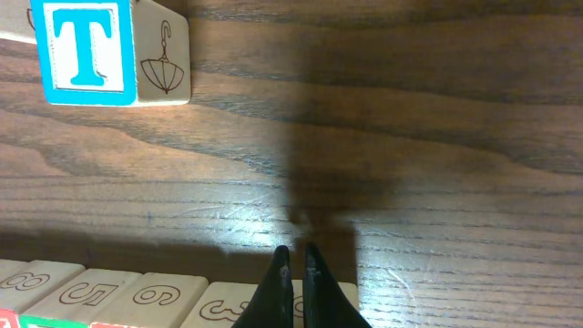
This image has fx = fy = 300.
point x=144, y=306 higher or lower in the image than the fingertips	Lower.
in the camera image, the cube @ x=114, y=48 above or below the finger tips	Above.
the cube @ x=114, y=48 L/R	Left.
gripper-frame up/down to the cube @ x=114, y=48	Up by 6.6cm.
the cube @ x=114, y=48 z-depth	7.8cm.
